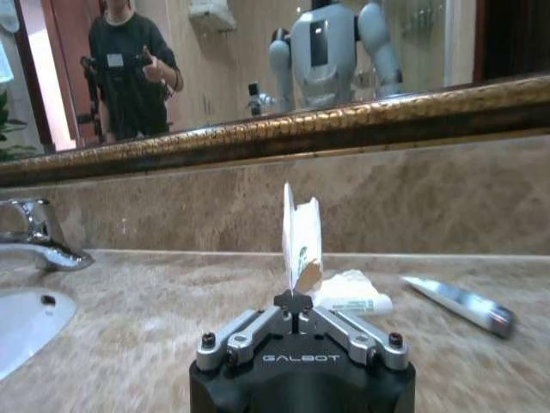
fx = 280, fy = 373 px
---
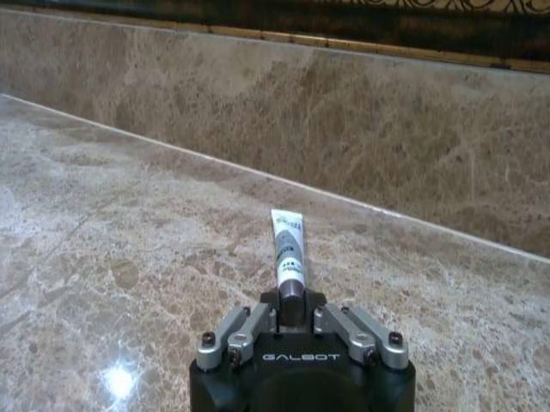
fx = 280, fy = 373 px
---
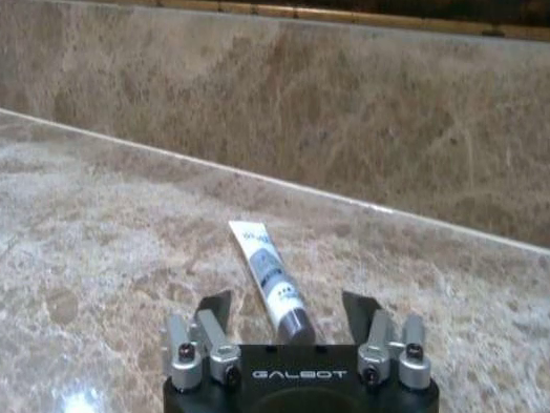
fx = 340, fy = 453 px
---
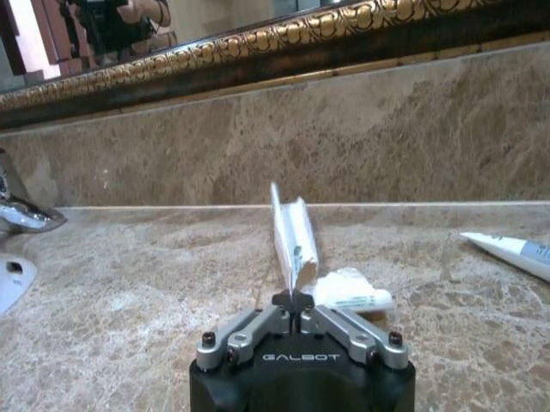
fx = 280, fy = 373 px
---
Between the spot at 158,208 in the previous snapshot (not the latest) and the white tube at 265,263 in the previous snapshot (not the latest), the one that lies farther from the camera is the spot at 158,208 in the previous snapshot (not the latest).
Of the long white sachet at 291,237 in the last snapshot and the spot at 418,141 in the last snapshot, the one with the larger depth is the spot at 418,141 in the last snapshot.
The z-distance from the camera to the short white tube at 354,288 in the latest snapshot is twenty-one centimetres.
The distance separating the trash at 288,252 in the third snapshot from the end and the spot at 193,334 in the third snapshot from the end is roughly nine centimetres.
